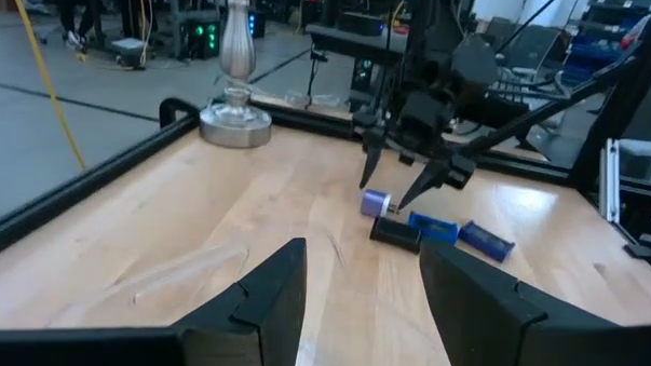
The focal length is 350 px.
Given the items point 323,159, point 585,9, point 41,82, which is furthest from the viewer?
point 585,9

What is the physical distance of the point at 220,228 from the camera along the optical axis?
0.400 meters

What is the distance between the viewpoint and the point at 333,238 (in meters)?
0.415

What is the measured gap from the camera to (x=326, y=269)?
0.366 metres

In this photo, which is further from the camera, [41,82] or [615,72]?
[41,82]

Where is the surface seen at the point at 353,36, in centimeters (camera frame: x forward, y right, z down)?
(108.1, 8.6, -45.2)

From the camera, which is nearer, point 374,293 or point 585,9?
point 374,293

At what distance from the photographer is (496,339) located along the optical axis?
0.066 meters

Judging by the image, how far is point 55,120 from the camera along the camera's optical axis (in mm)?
2412

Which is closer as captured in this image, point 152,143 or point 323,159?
point 152,143

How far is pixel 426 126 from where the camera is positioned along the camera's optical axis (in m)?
0.435

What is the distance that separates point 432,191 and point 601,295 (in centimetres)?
25.0

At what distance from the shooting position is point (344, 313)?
0.319 m

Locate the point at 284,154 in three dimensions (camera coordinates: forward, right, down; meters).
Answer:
(0.593, -0.069, -0.047)

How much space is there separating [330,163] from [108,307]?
38.1 centimetres

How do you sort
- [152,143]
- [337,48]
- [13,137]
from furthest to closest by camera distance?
1. [13,137]
2. [337,48]
3. [152,143]

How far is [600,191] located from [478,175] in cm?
20.4

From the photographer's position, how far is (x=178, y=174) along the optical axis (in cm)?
48.9

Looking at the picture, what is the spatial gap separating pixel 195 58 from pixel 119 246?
476.0 cm

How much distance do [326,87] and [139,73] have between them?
1929mm

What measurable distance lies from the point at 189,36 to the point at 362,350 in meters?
4.940

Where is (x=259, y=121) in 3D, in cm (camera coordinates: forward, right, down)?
(62.1, -11.6, -10.8)

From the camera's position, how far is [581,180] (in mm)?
649
